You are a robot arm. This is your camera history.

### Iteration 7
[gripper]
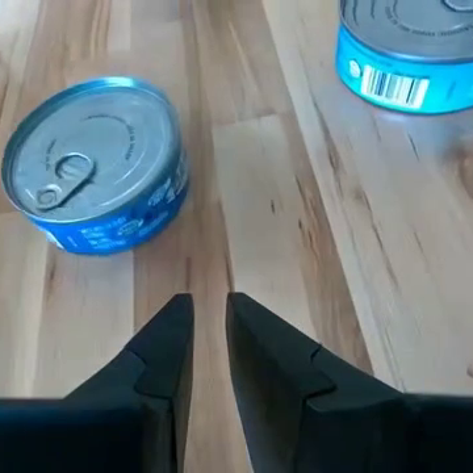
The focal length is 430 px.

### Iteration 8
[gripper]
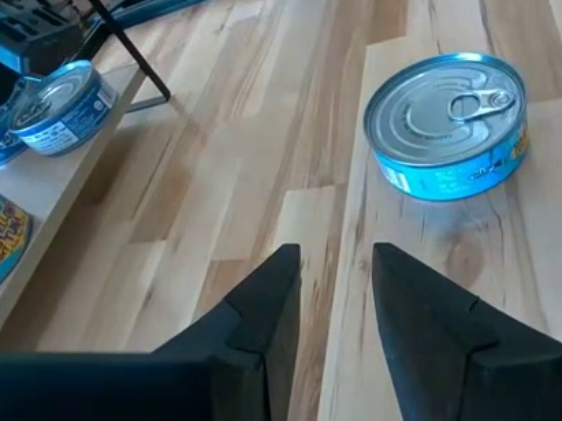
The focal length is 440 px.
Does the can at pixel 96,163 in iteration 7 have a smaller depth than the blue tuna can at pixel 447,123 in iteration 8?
yes
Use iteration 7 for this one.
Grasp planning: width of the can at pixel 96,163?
roughly 3.1 inches
